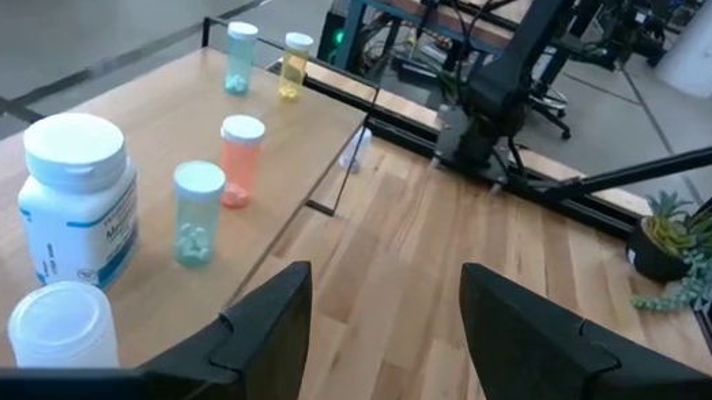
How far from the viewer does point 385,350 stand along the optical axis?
0.43 metres

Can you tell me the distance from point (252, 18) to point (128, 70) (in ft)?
4.06

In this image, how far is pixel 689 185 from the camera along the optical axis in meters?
2.69

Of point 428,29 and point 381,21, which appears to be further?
point 381,21

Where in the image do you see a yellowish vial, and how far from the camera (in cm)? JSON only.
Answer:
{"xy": [294, 64], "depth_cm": 43.1}

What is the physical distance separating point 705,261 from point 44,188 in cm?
74.9

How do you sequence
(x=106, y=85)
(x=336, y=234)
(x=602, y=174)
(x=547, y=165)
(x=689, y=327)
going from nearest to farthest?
(x=336, y=234) → (x=689, y=327) → (x=602, y=174) → (x=547, y=165) → (x=106, y=85)

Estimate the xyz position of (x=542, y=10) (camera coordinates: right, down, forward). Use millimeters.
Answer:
(257, -261, 608)

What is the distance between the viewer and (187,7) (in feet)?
10.02

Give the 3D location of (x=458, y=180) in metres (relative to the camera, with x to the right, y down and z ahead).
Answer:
(0.164, -0.032, 0.712)

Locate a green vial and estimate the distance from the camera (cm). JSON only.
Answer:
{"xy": [199, 214], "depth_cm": 23.8}

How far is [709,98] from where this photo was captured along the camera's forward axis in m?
4.71

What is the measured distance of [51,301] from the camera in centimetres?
15.7

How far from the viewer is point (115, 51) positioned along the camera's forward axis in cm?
234.1

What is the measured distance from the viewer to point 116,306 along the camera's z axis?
0.23 meters

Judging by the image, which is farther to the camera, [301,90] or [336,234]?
[336,234]

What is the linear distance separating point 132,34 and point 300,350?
2.94 m

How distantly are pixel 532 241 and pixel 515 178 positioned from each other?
12.2 cm

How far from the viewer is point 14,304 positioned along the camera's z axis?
214 millimetres
